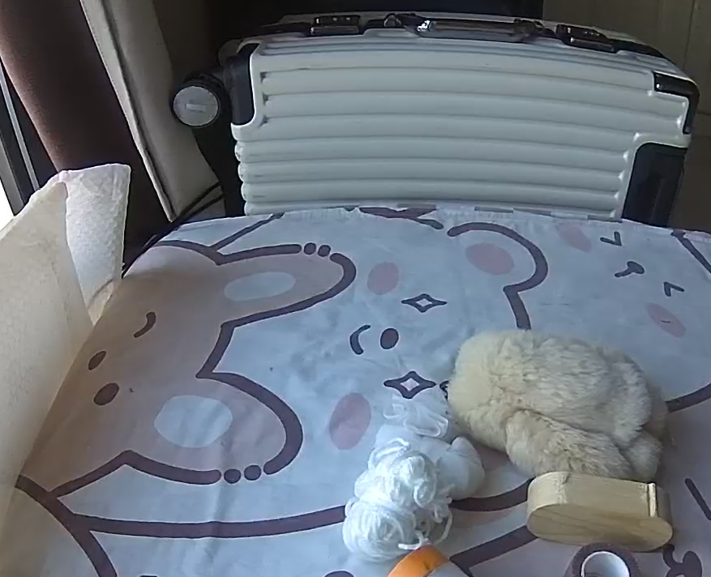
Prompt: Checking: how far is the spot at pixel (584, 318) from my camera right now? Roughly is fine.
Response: 504 mm

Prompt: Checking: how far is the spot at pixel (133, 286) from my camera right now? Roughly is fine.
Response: 593 mm

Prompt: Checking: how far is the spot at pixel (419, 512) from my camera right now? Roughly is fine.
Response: 319 mm

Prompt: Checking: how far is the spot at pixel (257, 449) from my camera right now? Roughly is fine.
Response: 408 mm

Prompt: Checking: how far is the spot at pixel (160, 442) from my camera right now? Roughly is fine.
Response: 423 mm

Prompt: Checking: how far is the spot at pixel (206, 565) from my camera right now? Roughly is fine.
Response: 337 mm

